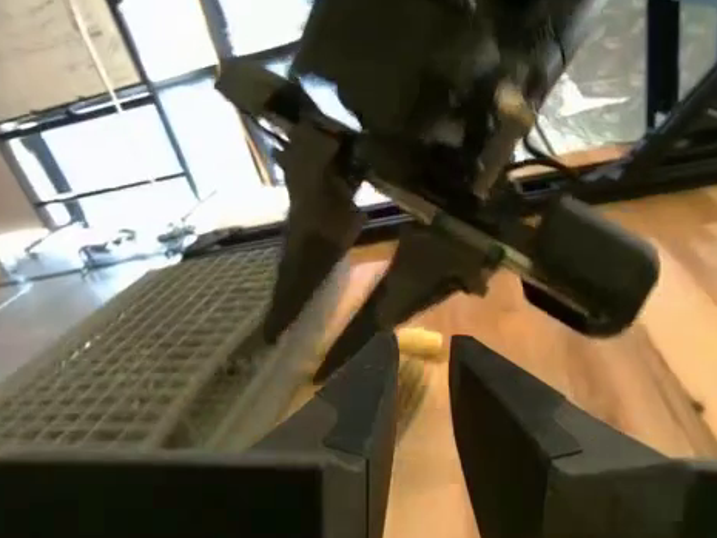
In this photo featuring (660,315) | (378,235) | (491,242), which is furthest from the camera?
(378,235)

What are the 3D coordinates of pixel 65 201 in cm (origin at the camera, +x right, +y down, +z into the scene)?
(-190.8, -44.2, 331.7)

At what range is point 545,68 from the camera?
191mm

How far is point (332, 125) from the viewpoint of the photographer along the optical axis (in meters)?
0.199

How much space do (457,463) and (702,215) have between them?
342mm

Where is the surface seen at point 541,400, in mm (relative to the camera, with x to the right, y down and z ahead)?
(27, 19, 72)

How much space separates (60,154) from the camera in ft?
10.394

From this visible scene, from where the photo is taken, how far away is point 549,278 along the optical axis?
157 millimetres

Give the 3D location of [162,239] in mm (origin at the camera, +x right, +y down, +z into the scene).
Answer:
(-1167, -174, 3027)

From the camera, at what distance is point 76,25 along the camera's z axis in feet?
9.048

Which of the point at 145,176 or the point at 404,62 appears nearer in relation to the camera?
the point at 404,62

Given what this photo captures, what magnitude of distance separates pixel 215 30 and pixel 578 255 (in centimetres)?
304.9

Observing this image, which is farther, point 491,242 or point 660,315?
point 660,315

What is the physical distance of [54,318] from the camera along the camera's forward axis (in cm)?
244.6

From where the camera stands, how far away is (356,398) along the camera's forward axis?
0.238 ft

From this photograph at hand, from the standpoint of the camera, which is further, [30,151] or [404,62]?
[30,151]

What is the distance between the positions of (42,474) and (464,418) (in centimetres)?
7.0

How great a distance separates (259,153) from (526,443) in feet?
10.465

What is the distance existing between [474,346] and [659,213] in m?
0.457

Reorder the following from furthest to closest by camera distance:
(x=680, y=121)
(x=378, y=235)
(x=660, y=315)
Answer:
1. (x=378, y=235)
2. (x=680, y=121)
3. (x=660, y=315)

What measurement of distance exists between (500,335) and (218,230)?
0.426 metres

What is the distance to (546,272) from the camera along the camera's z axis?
0.157m

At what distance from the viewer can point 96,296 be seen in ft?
8.408
